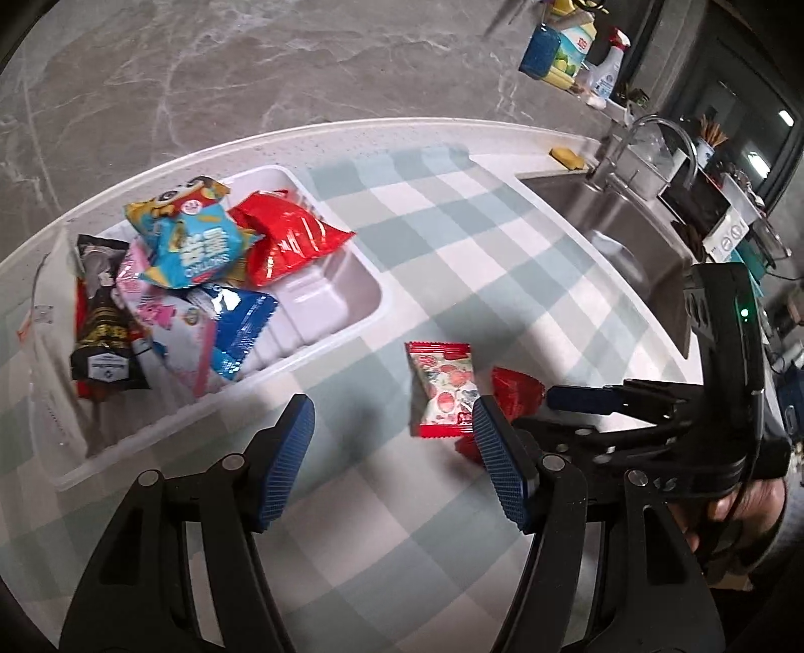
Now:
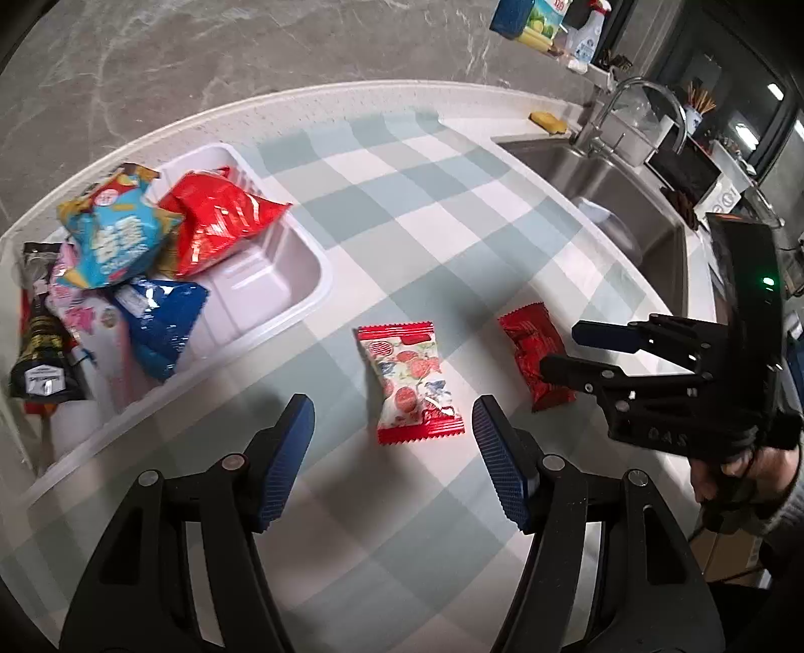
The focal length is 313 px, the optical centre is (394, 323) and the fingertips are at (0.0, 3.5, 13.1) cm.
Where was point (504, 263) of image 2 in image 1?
[526, 294]
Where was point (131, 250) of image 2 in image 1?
[214, 259]
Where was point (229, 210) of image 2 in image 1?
[301, 233]
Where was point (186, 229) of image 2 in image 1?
[262, 245]
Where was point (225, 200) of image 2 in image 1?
[297, 223]
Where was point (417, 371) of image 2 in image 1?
[456, 381]
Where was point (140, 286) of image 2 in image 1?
[214, 291]
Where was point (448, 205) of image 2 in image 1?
[480, 239]
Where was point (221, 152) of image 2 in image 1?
[280, 174]
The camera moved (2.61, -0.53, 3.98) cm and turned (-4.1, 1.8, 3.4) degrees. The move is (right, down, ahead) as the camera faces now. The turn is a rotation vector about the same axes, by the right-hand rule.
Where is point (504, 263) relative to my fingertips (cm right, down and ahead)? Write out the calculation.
Match in image 1: (526, 294)
Lens distortion: small
Corrected for the turn = (526, 294) rotated by (4.1, -1.8, -3.4) degrees = (513, 264)
Shift in x = 513 − 504 = 9 px, too small to triangulate
Depth by eye ≈ 26.8 cm
Right of the camera ≈ 10.0 cm
Down from the camera ≈ -5.5 cm
From the fingertips = (right, down, depth) − fingertips = (10.0, -5.5, 26.8) − (0.0, 3.5, 13.1) = (10.0, -9.0, 13.7) cm
If I closed now, would that point be between the fingertips? no
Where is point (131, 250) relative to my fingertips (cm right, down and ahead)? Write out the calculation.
Match in image 1: (214, 259)
Lens distortion: too large to triangulate
Depth by eye ≈ 12.5 cm
Right of the camera ≈ -14.7 cm
Down from the camera ≈ -4.1 cm
From the fingertips = (right, down, depth) − fingertips = (-14.7, -4.1, 12.5) − (0.0, 3.5, 13.1) = (-14.7, -7.6, -0.6) cm
If I closed now, would that point be between the fingertips? no
